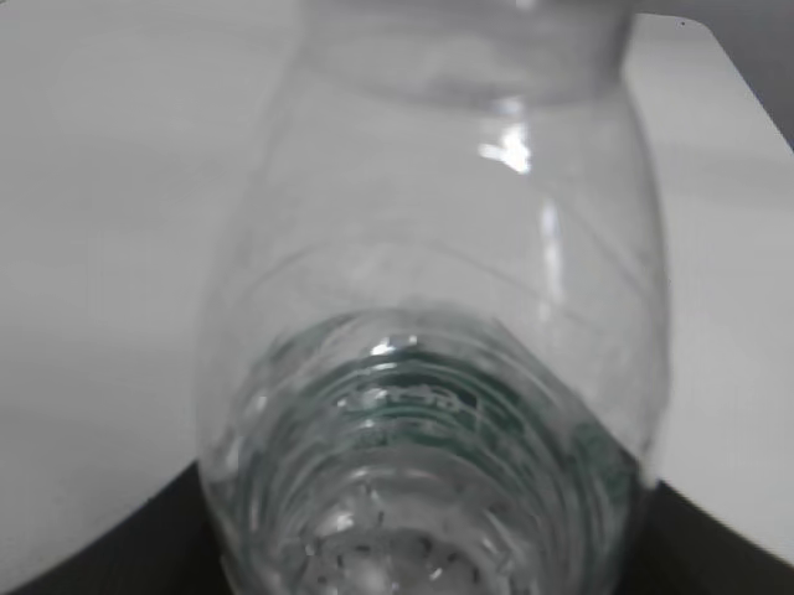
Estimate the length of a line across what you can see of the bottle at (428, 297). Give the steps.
True span ≈ 19.7 cm
Edge pixels: (209, 297), (665, 297)
Span in pixels = 665 - 209 = 456 px
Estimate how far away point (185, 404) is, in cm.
20.8
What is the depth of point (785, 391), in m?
0.22
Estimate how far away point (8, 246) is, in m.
0.26
